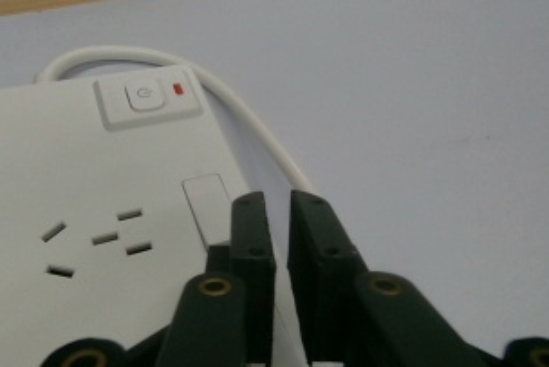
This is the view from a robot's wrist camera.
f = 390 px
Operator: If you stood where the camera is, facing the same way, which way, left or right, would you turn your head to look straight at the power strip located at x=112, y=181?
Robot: left
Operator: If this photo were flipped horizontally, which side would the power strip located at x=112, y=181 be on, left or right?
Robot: right
